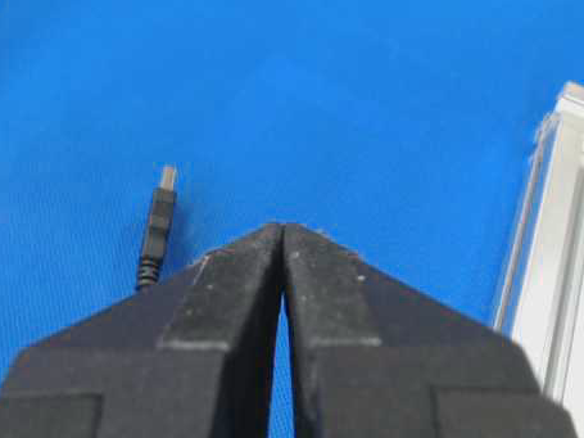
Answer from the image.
Range to the spot at (72, 167)?
Answer:
294 millimetres
Point to a plug.
Answer:
(163, 197)
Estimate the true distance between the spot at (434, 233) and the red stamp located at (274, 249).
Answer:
This photo doesn't show any red stamp.
